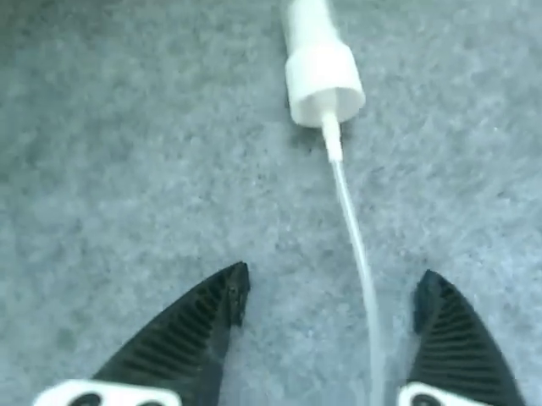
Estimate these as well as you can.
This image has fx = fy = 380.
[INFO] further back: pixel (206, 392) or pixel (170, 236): pixel (170, 236)
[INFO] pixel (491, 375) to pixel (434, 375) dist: 12 mm
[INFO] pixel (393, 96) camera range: 141 mm
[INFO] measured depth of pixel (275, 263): 135 mm
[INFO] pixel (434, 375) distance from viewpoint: 83 mm
